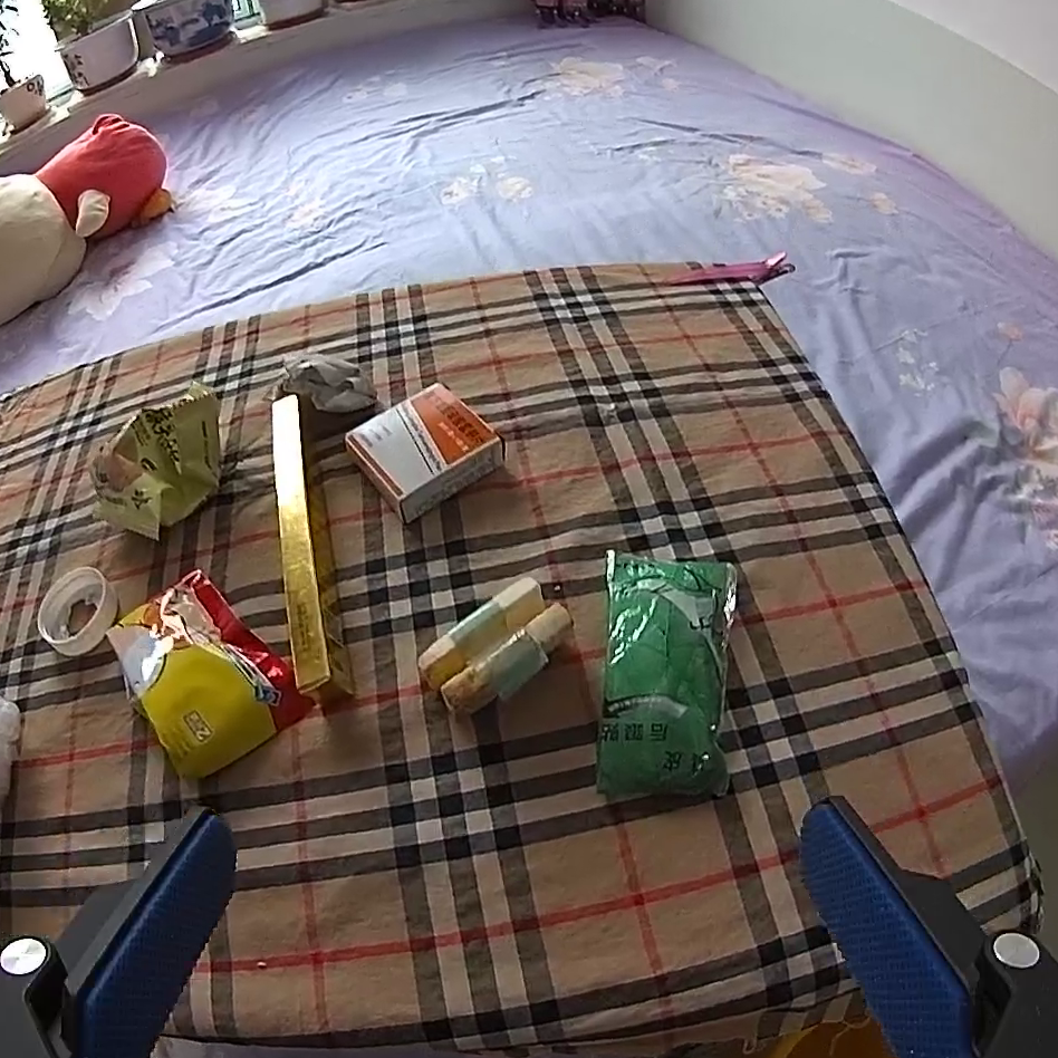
Query: If the white round lid tows the grey crumpled wad behind it, which way is the pair heading in the image, right or left?
[a] left [b] right
Result: [a]
Query: Copying the photo's arrangement of the yellow-green wrapper and the green packet near <662, 680> onto a shelf, which side would the yellow-green wrapper occupy, right or left?
[a] right [b] left
Result: [b]
Query: Nudge the yellow-green wrapper a little leftward in the picture: are the grey crumpled wad and the yellow-green wrapper then further apart or closer together?
[a] closer together [b] further apart
Result: [b]
Query: To move the white round lid onto the spot of the green packet near <662, 680> by the shortest path, which way does it go in the image, right or left?
[a] right [b] left
Result: [a]
